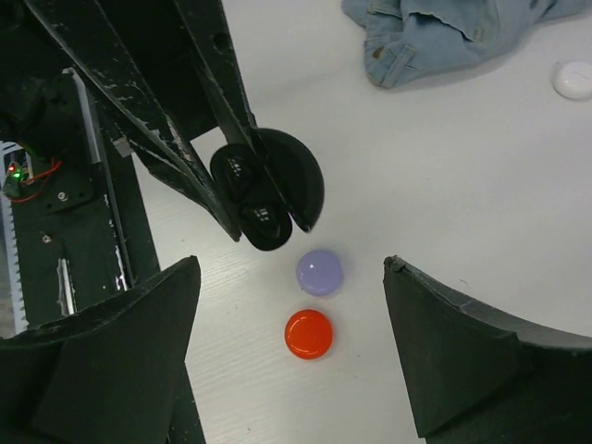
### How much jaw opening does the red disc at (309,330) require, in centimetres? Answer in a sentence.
In reality, the red disc at (309,330) is 5cm wide.

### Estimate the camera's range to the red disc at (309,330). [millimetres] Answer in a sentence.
The distance from the camera to the red disc at (309,330) is 361mm.

